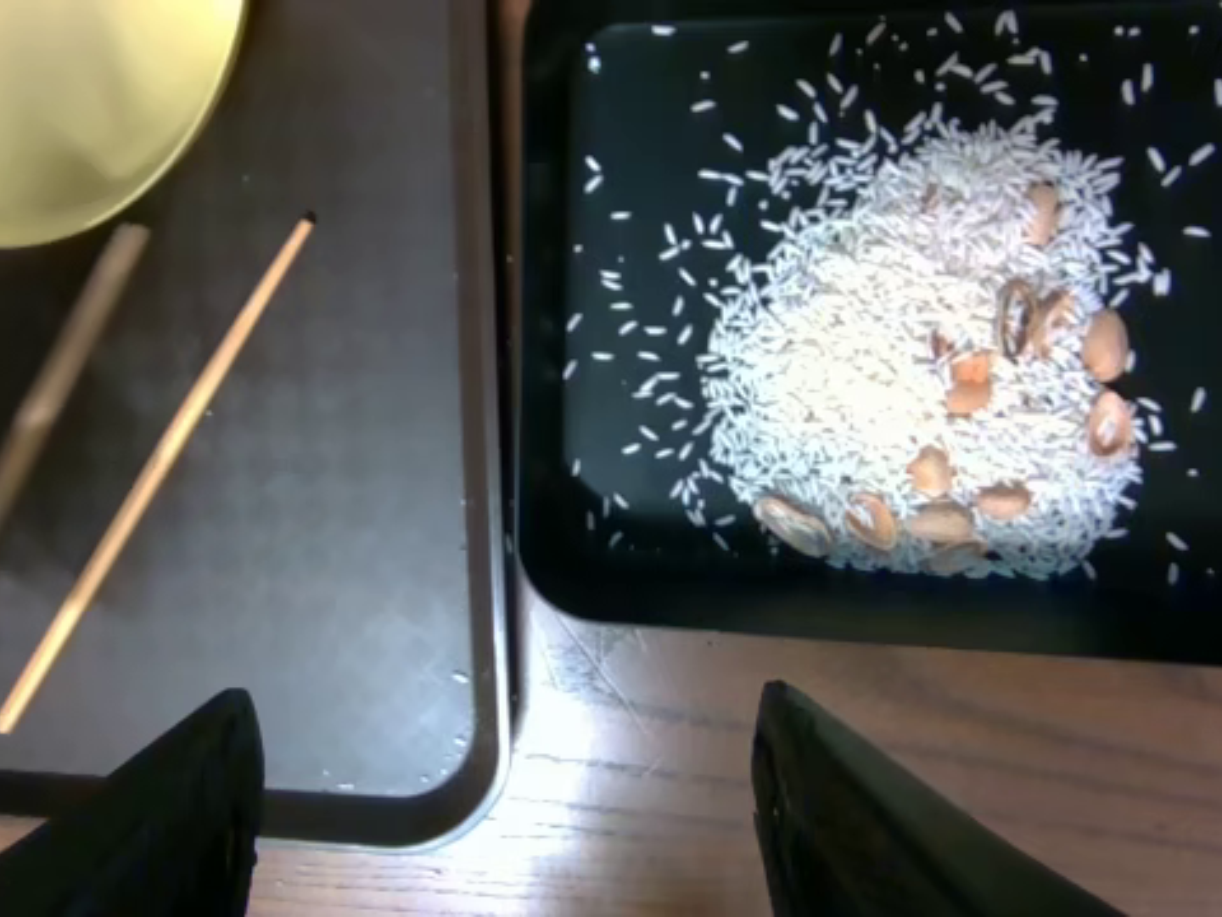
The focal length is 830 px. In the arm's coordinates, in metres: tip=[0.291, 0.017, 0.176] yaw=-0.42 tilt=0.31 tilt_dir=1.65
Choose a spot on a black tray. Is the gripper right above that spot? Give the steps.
Black tray: pixel (1215, 334)
Where the gripper would land: (578, 471)
Error right in the image: about 0.183 m
Error up in the image: about 0.048 m
Image right, in the arm's axes = (cos(yaw), sin(yaw)) = (cos(-0.42), sin(-0.42)) = (0.913, -0.408)
Image up, in the arm's axes = (-sin(yaw), cos(yaw)) = (0.408, 0.913)
Move = error right * image right + error up * image up = 0.183 * (0.913, -0.408) + 0.048 * (0.408, 0.913) = (0.187, -0.031) m
Target = tip + move = (0.291, 0.017) + (0.187, -0.031) = (0.478, -0.014) m
Length of the move = sqrt(0.187^2 + (-0.031)^2) = 0.190 m
Lined up (within 0.02 m)? 0.190 >= 0.02, so no
